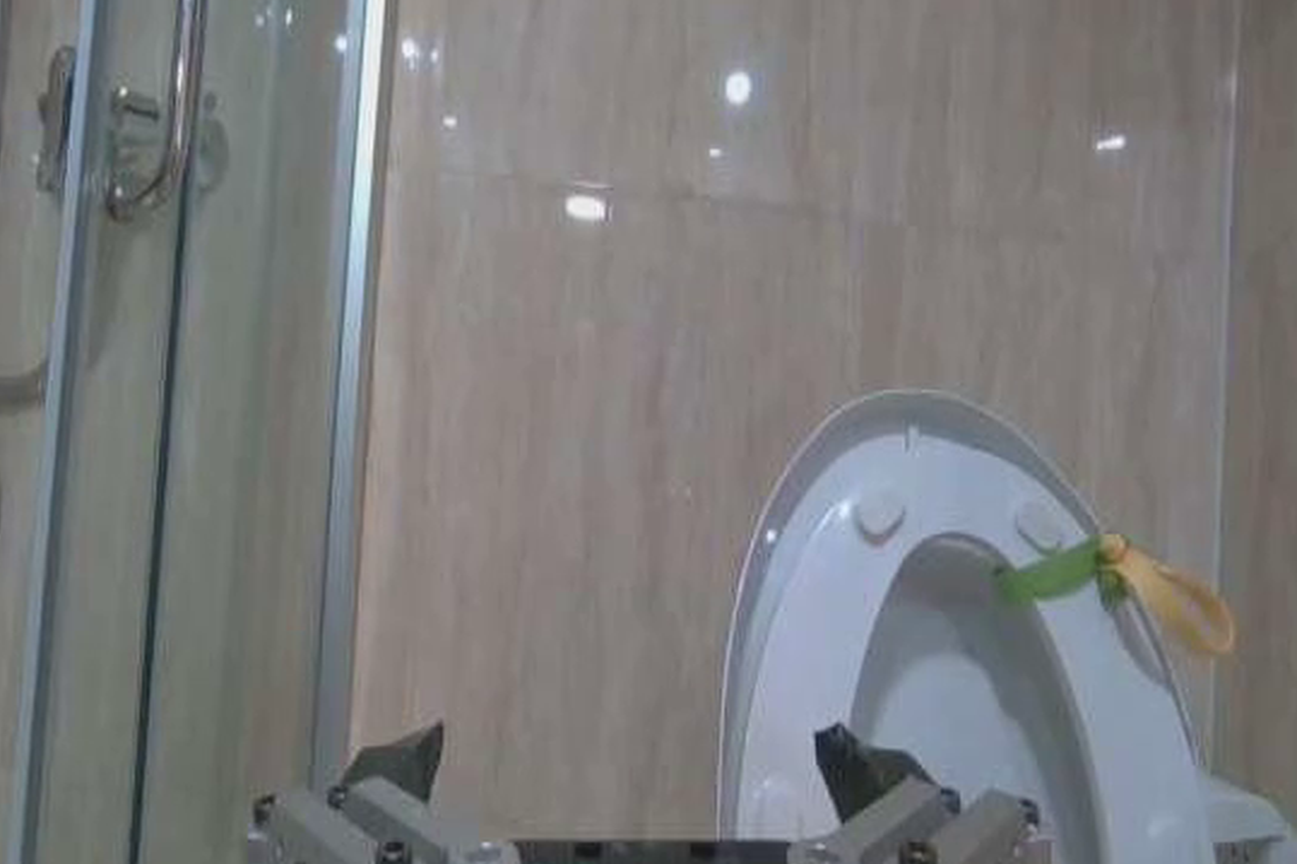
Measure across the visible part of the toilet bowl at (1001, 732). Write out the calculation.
Real size ≈ 36.1 cm
Endpoints: (723, 732), (1187, 732)
Size in pixels = 1187 - 723 = 464 px
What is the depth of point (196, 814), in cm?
69.7
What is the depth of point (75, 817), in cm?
53.3
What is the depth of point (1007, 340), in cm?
96.3
